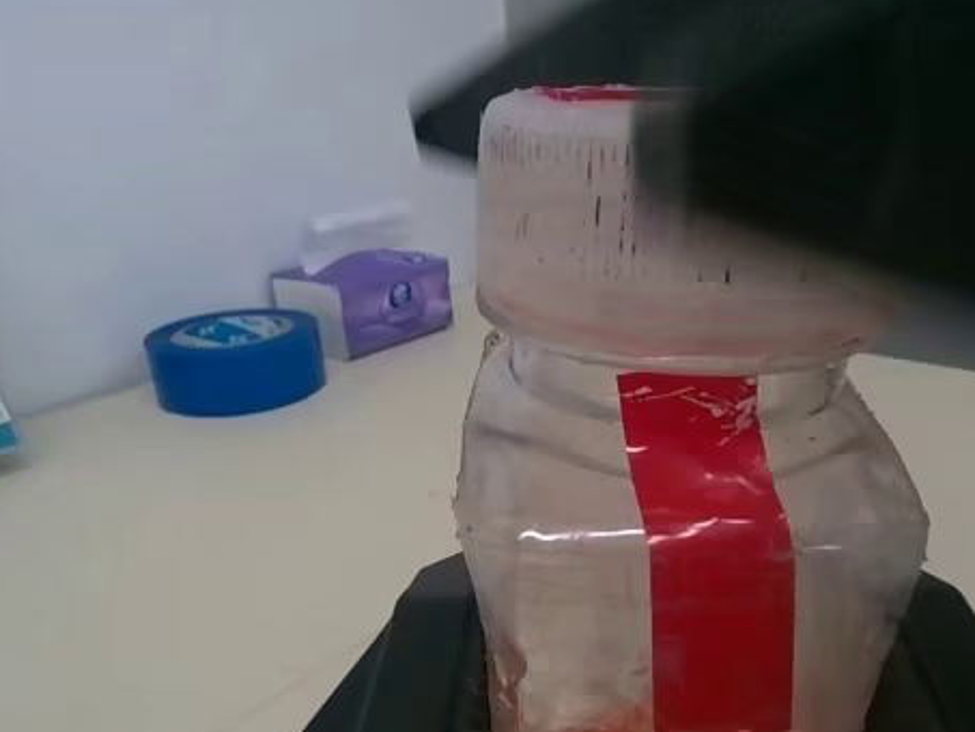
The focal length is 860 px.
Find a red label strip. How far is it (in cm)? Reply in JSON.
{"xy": [715, 519], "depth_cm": 6.2}
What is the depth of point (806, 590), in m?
0.063
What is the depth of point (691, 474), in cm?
6.4
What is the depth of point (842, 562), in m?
0.063
